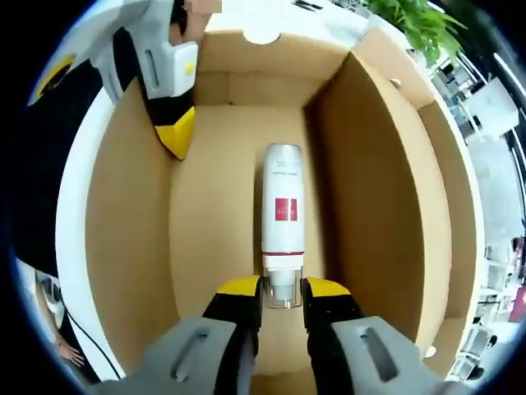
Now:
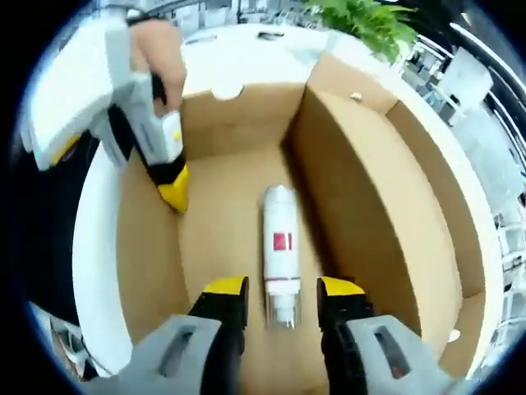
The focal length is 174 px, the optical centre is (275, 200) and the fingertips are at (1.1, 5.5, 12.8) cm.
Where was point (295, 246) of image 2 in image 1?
[300, 216]
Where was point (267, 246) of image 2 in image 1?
[267, 213]
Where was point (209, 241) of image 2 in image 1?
[205, 197]
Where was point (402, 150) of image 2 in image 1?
[427, 146]
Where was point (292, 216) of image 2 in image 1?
[300, 181]
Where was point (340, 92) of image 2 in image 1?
[381, 71]
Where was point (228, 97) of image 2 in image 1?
[260, 42]
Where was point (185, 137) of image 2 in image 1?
[199, 75]
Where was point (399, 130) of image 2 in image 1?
[427, 128]
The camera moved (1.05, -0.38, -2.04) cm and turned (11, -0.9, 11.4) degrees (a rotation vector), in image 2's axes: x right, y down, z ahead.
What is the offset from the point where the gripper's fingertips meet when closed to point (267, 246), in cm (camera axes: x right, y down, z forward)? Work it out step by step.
Match in image 1: (267, 213)
Lens distortion: small
With the camera's turn undone = (267, 213) rotated by (-11, 0.9, -11.4) degrees = (276, 248)
Parallax in x = 276 − 267 = 9 px, too small to triangulate
Depth ≈ 14.0 cm
Right of the camera = (x − centre x) × depth / focal length = (267 − 275) × 14.0 / 174 = -0.6 cm
Down from the camera = (y − centre y) × depth / focal length = (246 − 200) × 14.0 / 174 = 3.7 cm
Offset = (right, down, depth) − fingertips = (-0.6, 3.7, 14.0) − (1.1, 5.5, 12.8) = (-1.7, -1.8, 1.2) cm
Between the fingers? maybe
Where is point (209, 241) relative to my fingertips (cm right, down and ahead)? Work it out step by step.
Match in image 1: (205, 197)
Lens distortion: small
With the camera's turn undone = (205, 197) rotated by (-11, 0.9, -11.4) degrees = (211, 244)
Parallax in y = 244 − 241 = 3 px, too small to triangulate
Depth ≈ 15.9 cm
Right of the camera ≈ -6.4 cm
Down from the camera ≈ 4.0 cm
Offset = (right, down, depth) − fingertips = (-6.4, 4.0, 15.9) − (1.1, 5.5, 12.8) = (-7.5, -1.5, 3.1) cm
Between the fingers? no
